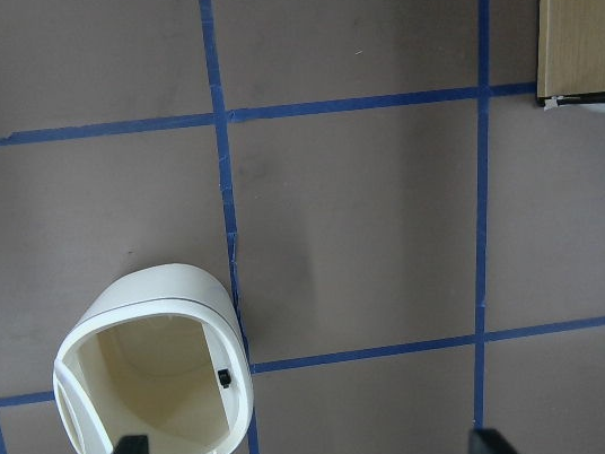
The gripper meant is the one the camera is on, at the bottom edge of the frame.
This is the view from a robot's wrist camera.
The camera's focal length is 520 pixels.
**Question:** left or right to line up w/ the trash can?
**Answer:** Left.

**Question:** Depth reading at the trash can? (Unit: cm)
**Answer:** 48.4 cm.

